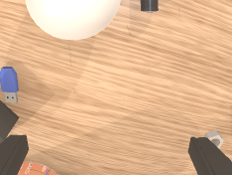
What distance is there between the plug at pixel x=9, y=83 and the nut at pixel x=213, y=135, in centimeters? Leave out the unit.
20.6
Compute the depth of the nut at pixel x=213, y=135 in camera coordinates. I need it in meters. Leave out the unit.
0.233
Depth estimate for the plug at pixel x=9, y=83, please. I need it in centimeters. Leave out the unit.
20.8
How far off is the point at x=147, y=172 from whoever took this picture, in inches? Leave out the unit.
10.3
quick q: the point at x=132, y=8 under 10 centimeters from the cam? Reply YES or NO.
NO
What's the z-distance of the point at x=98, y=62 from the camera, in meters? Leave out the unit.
0.210
